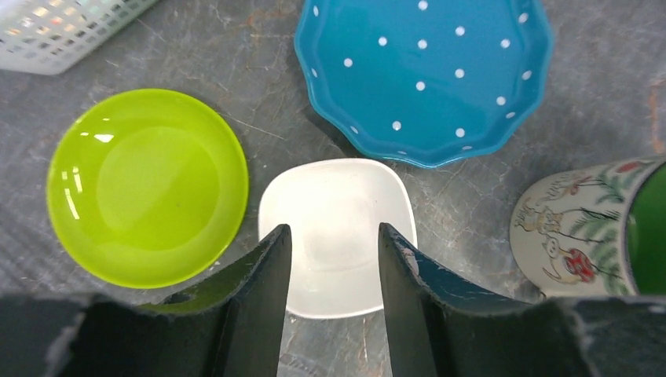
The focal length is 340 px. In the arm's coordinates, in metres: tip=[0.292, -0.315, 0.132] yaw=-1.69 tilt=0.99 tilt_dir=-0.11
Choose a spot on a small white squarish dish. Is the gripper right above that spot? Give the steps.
Small white squarish dish: at (334, 196)
Where the gripper would land: (336, 229)
Offset right in the picture ≈ -0.002 m
Offset up in the picture ≈ 0.025 m
Picture right, in the arm's axes = (cos(yaw), sin(yaw)) = (cos(-1.69), sin(-1.69)) = (-0.119, -0.993)
Picture up, in the arm's axes = (-sin(yaw), cos(yaw)) = (0.993, -0.119)
Move = offset right * picture right + offset up * picture up = -0.002 * (-0.119, -0.993) + 0.025 * (0.993, -0.119) = (0.025, -0.001) m
Goal = tip + move = (0.292, -0.315) + (0.025, -0.001) = (0.317, -0.316) m
Distance to move = sqrt(0.025^2 + (-0.001)^2) = 0.025 m
Lined up (within 0.02 m)? 0.025 >= 0.02, so no
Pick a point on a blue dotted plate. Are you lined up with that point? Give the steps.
Blue dotted plate: at (424, 70)
Where the gripper would land: (336, 229)
Offset right in the picture ≈ 0.070 m
Offset up in the picture ≈ 0.126 m
Picture right, in the arm's axes = (cos(yaw), sin(yaw)) = (cos(-1.69), sin(-1.69)) = (-0.119, -0.993)
Picture up, in the arm's axes = (-sin(yaw), cos(yaw)) = (0.993, -0.119)
Move = offset right * picture right + offset up * picture up = 0.070 * (-0.119, -0.993) + 0.126 * (0.993, -0.119) = (0.117, -0.085) m
Goal = tip + move = (0.292, -0.315) + (0.117, -0.085) = (0.409, -0.400) m
Distance to move = sqrt(0.117^2 + (-0.085)^2) = 0.145 m
Lined up (within 0.02 m)? 0.145 >= 0.02, so no
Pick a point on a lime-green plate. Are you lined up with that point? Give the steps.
Lime-green plate: at (146, 186)
Where the gripper would land: (336, 229)
Offset right in the picture ≈ -0.150 m
Offset up in the picture ≈ 0.034 m
Picture right, in the arm's axes = (cos(yaw), sin(yaw)) = (cos(-1.69), sin(-1.69)) = (-0.119, -0.993)
Picture up, in the arm's axes = (-sin(yaw), cos(yaw)) = (0.993, -0.119)
Move = offset right * picture right + offset up * picture up = -0.150 * (-0.119, -0.993) + 0.034 * (0.993, -0.119) = (0.052, 0.145) m
Goal = tip + move = (0.292, -0.315) + (0.052, 0.145) = (0.344, -0.170) m
Distance to move = sqrt(0.052^2 + 0.145^2) = 0.154 m
Lined up (within 0.02 m)? 0.154 >= 0.02, so no
